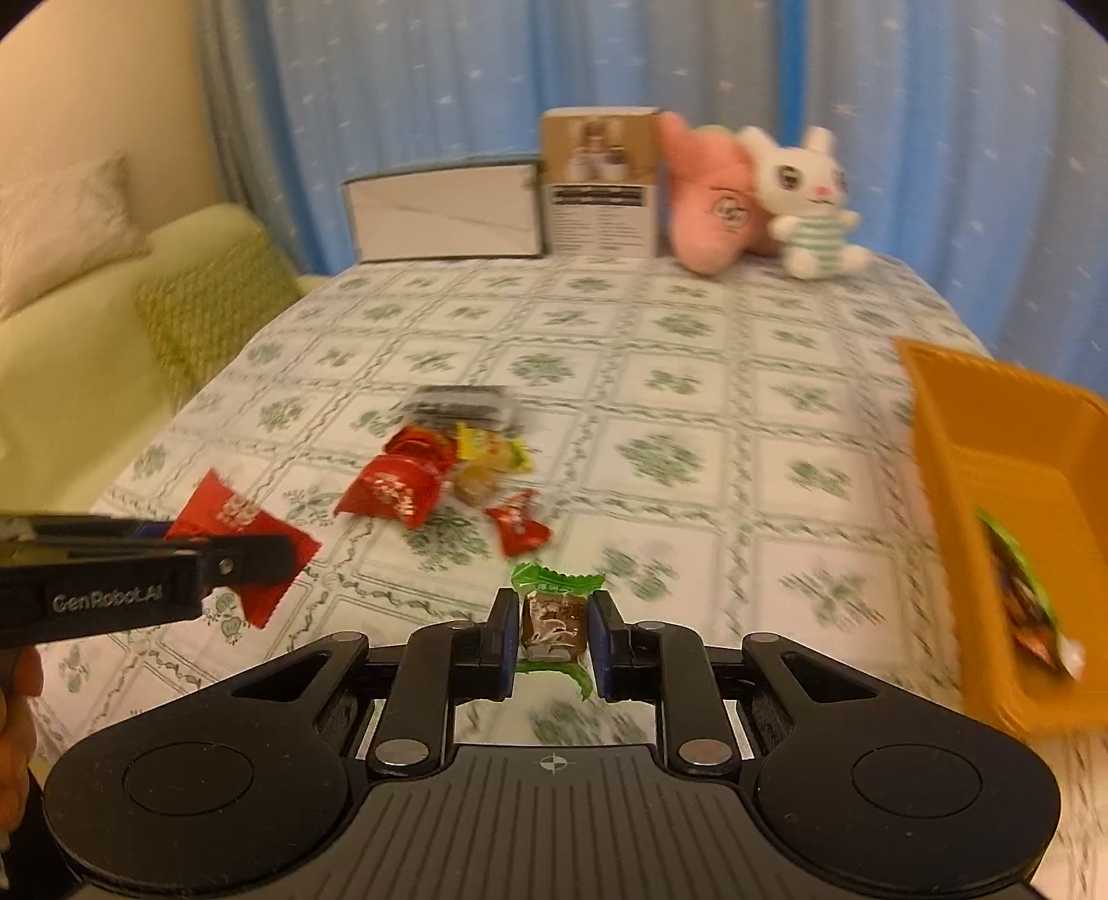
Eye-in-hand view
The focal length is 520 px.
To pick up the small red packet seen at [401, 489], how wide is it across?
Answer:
3.7 cm.
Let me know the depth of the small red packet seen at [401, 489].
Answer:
26.8 cm.
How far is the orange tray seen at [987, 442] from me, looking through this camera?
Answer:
27.8 cm.
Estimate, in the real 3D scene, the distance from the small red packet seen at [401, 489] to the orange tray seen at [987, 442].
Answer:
39.7 cm.
